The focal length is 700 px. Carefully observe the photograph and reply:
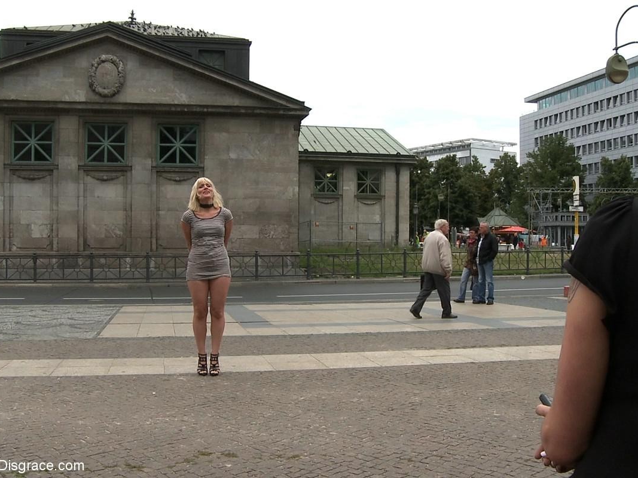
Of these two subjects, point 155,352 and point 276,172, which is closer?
point 155,352

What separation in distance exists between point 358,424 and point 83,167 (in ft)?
89.8

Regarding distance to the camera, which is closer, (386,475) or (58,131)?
(386,475)

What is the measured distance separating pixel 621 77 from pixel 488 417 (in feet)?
49.1

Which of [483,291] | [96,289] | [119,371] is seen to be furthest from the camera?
[96,289]

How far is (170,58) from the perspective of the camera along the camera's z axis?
30.6m

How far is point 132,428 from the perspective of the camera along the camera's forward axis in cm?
536

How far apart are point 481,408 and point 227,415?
86.7 inches

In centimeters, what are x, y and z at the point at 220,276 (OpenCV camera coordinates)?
(-105, 40, 745)

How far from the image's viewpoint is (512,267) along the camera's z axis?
1170 inches

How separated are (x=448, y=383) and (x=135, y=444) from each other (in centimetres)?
342

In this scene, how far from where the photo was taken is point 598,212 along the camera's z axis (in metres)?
1.76

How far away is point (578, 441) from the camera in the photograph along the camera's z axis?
5.81 feet

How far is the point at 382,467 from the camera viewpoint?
15.0ft

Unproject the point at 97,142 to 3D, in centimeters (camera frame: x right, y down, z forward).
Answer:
(-974, -425, 3076)

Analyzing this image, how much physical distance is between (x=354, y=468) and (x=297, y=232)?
27603 millimetres

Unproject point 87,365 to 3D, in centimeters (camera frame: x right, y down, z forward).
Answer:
(-262, 143, 788)

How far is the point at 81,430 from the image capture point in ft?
17.4

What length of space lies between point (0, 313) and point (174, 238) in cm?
1786

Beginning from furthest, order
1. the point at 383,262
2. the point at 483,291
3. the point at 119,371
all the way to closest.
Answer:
the point at 383,262, the point at 483,291, the point at 119,371

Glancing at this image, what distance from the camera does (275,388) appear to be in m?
6.84

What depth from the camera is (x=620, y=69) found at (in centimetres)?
1812

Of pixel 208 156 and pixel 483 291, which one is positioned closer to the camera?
pixel 483 291
